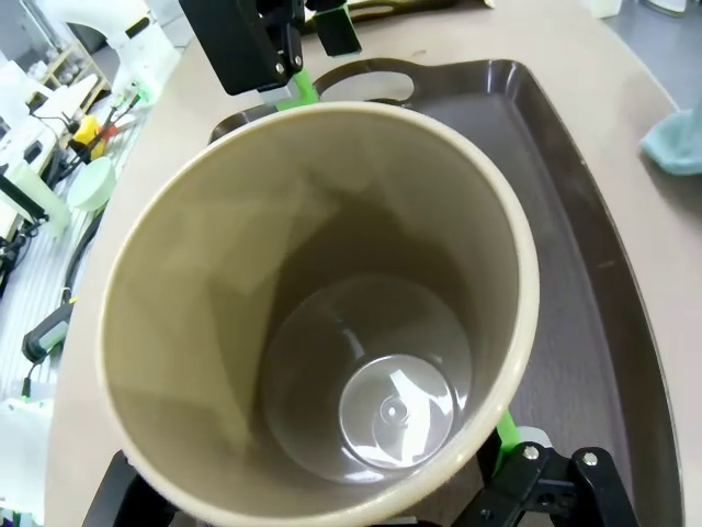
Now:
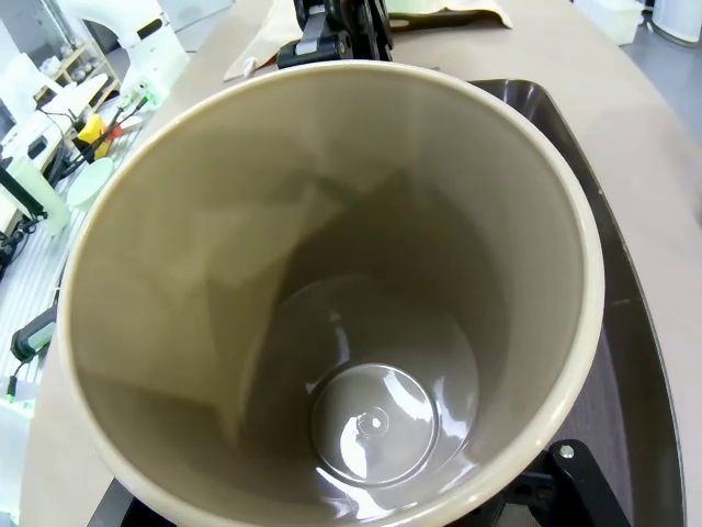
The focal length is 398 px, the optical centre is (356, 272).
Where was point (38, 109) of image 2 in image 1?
[31, 114]
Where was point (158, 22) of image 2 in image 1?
[146, 20]
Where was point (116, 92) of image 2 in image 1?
[107, 92]
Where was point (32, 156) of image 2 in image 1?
[29, 161]
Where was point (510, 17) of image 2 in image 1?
out of view
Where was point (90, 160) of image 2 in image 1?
[87, 161]
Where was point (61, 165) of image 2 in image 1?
[59, 167]
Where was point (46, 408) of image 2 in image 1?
[66, 402]
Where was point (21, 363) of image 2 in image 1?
[33, 365]
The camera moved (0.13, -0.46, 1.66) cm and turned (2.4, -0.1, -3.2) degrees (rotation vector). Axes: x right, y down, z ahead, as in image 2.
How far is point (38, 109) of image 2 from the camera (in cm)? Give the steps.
Match in image 1: (31, 114)
Lens distortion: too large to triangulate
Estimated depth ≈ 75.3 cm
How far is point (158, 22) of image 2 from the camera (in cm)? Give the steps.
Match in image 1: (146, 20)
Lens distortion: too large to triangulate
Estimated depth ≈ 62.9 cm
